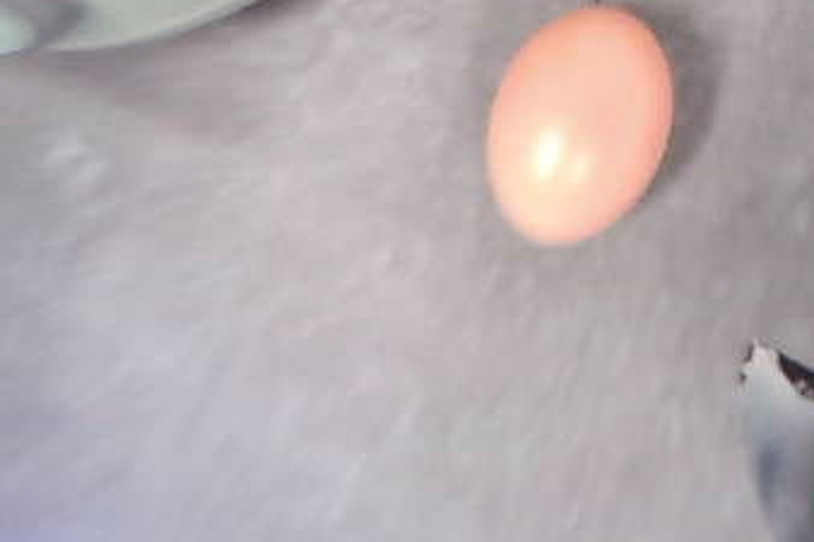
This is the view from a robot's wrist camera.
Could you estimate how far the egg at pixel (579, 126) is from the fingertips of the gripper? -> 5.5 inches.
